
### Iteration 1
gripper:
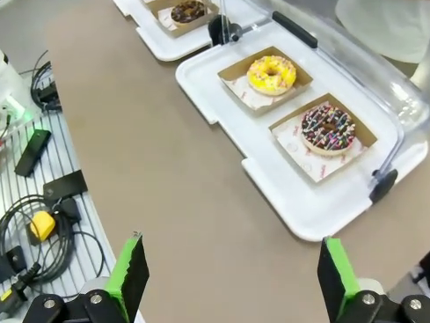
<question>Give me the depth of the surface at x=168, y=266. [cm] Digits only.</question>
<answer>47.2</answer>
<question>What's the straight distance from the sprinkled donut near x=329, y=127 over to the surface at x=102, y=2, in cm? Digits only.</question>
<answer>83.8</answer>
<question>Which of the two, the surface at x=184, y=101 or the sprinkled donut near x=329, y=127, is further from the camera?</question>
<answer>surface at x=184, y=101</answer>
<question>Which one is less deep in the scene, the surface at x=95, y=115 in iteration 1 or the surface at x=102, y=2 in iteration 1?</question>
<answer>surface at x=95, y=115 in iteration 1</answer>

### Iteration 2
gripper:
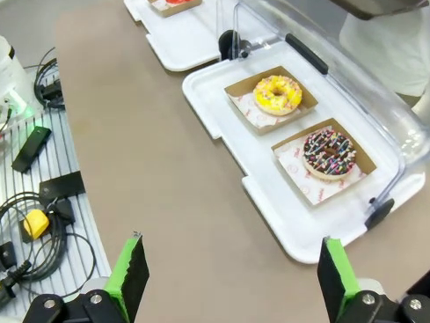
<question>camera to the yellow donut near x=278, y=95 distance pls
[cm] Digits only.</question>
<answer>61.8</answer>
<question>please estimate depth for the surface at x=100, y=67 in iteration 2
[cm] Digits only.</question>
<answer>75.5</answer>
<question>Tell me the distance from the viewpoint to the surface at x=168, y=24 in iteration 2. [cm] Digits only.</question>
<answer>82.3</answer>
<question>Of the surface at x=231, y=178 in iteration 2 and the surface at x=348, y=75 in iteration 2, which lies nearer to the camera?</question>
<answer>surface at x=348, y=75 in iteration 2</answer>
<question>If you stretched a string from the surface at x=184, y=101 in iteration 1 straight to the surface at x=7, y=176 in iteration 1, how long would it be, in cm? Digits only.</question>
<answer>58.7</answer>
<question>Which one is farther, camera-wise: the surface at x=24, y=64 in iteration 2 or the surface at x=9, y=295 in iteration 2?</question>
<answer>surface at x=24, y=64 in iteration 2</answer>
